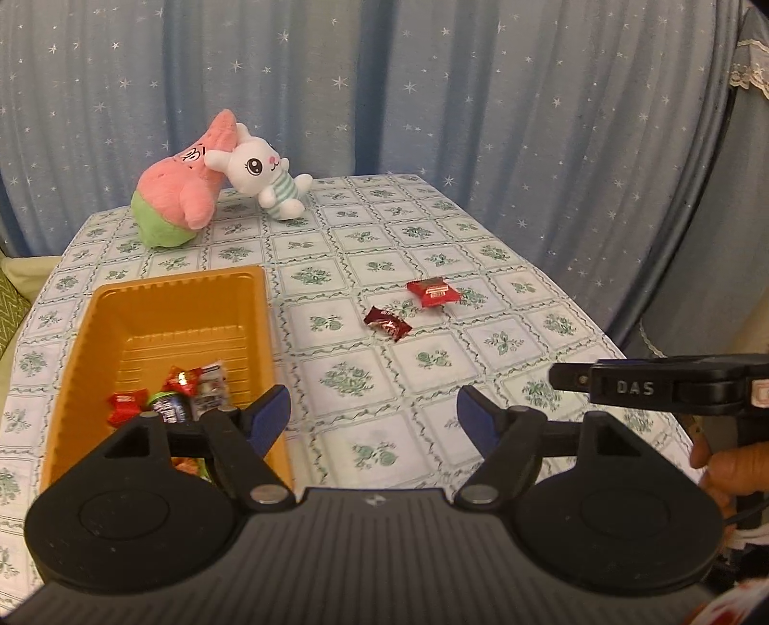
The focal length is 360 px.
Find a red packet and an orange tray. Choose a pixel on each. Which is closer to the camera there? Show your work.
Red packet: at (378, 318), depth ≈ 41.1 cm
Orange tray: at (140, 328), depth ≈ 35.7 cm
Depths: 35.7 < 41.1
Closer: orange tray
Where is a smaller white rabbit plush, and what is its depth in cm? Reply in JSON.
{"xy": [254, 168], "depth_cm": 50.8}
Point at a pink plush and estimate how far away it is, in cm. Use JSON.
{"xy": [180, 187], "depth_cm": 44.8}
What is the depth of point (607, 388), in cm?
15.1
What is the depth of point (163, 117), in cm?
69.3
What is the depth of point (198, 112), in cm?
72.6
